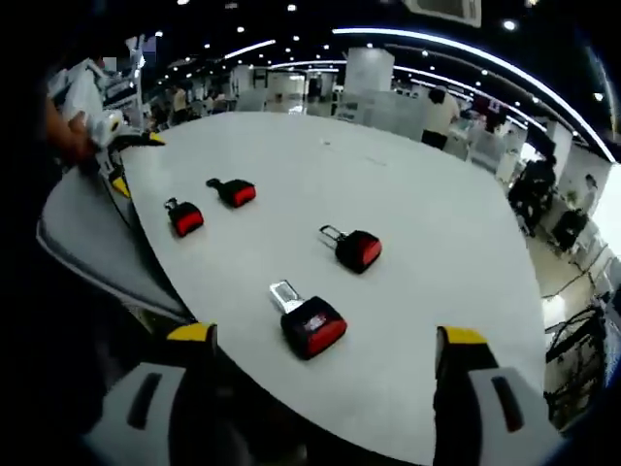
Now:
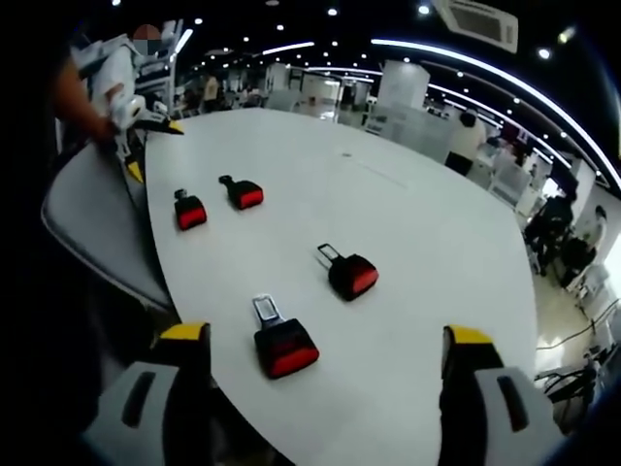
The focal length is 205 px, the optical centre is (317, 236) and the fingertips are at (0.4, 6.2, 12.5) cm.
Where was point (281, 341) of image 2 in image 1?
[309, 320]
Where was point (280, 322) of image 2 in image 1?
[303, 302]
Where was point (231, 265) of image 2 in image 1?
[238, 260]
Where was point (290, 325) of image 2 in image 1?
[313, 303]
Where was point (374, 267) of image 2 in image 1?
[376, 239]
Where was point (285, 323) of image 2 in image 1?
[308, 302]
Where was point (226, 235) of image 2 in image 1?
[225, 234]
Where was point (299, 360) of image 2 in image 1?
[330, 335]
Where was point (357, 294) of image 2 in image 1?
[367, 266]
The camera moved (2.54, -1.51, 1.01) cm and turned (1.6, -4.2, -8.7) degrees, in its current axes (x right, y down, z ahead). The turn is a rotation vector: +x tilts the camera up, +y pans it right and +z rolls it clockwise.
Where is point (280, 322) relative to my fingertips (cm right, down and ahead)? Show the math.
In image 1: (303, 302)
Lens distortion: small
Without the rotation = (303, 302) rotated by (-1.6, 4.2, 8.7) degrees = (308, 306)
Shift in x = 308 - 280 = 28 px
Pixels from centre = 308 - 317 = -9 px
Depth = (focal length * move right - pixels from centre * move ahead) / shift = (205 * 2.54 - (-9) * 1.01) / 28 = (520.7 - (-9.09)) / 28 = 529.79 / 28 = 18.9 cm
Right of the camera: about -3.7 cm
Down from the camera: about 8.5 cm
Offset = (right, down, depth) - fingertips = (-3.7, 8.5, 18.9) - (0.4, 6.2, 12.5) = (-4.1, 2.3, 6.4) cm
Between the fingers? no
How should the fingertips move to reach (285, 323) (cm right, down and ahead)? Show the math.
In image 1: (308, 302)
Lens distortion: small
Without the rotation = (308, 302) rotated by (-1.6, 4.2, 8.7) degrees = (313, 307)
Shift in x = 313 - 285 = 28 px
Pixels from centre = 313 - 317 = -4 px
Depth = (focal length * move right - pixels from centre * move ahead) / shift = (205 * 2.54 - (-4) * 1.01) / 28 = (520.7 - (-4.04)) / 28 = 524.74 / 28 = 18.7 cm
Right of the camera: about -3.2 cm
Down from the camera: about 8.6 cm
Offset = (right, down, depth) - fingertips = (-3.2, 8.6, 18.7) - (0.4, 6.2, 12.5) = (-3.6, 2.4, 6.2) cm
Between the fingers? no
